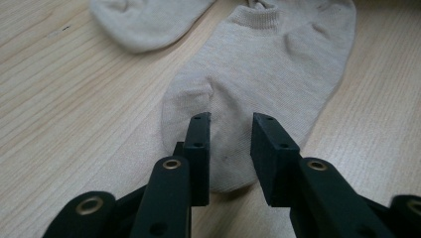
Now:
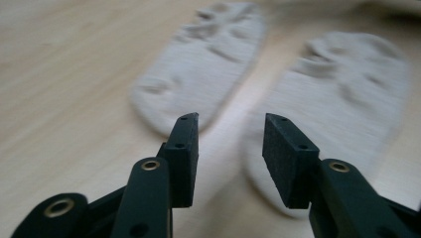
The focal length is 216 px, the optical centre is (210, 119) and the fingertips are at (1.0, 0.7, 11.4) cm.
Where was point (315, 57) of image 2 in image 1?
[257, 3]
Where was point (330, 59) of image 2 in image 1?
[271, 5]
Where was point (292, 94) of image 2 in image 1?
[229, 49]
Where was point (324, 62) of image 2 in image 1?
[264, 10]
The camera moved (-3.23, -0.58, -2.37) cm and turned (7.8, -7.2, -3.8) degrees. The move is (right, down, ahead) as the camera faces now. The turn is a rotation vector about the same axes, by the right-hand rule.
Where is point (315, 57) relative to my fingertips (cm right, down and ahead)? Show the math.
In image 1: (257, 3)
Lens distortion: small
Corrected for the turn = (257, 3) rotated by (-7.8, 7.2, 3.8) degrees = (289, 39)
Shift in x = 289 − 315 = -26 px
Pixels from centre = 289 − 210 = 79 px
Depth = (focal length × move right − pixels from centre × move ahead) ÷ shift = (216 × (-3.23) − 79 × (-2.37)) ÷ (-26) = (-697.68 − (-187.23)) ÷ (-26) = -510.45 ÷ (-26) = 19.6 cm
Right of the camera = (x − centre x) × depth ÷ focal length = (315 − 210) × 19.6 ÷ 216 = 9.5 cm
Down from the camera = (y − centre y) × depth ÷ focal length = (57 − 119) × 19.6 ÷ 216 = -5.6 cm
From the fingertips = (right, down, depth) − fingertips = (9.5, -5.6, 19.6) − (1.0, 0.7, 11.4) = (8.5, -6.3, 8.2) cm
Is that point where the fingertips would close? no
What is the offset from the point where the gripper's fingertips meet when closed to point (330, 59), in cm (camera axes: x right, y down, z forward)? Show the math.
In image 1: (271, 5)
Lens distortion: small
Corrected for the turn = (271, 5) rotated by (-7.8, 7.2, 3.8) degrees = (303, 41)
Shift in x = 303 − 330 = -27 px
Pixels from centre = 303 − 210 = 93 px
Depth = (focal length × move right − pixels from centre × move ahead) ÷ shift = (216 × (-3.23) − 93 × (-2.37)) ÷ (-27) = (-697.68 − (-220.41)) ÷ (-27) = -477.27 ÷ (-27) = 17.7 cm
Right of the camera = (x − centre x) × depth ÷ focal length = (330 − 210) × 17.7 ÷ 216 = 9.8 cm
Down from the camera = (y − centre y) × depth ÷ focal length = (59 − 119) × 17.7 ÷ 216 = -4.9 cm
From the fingertips = (right, down, depth) − fingertips = (9.8, -4.9, 17.7) − (1.0, 0.7, 11.4) = (8.8, -5.6, 6.3) cm
Is that point where the fingertips would close? no
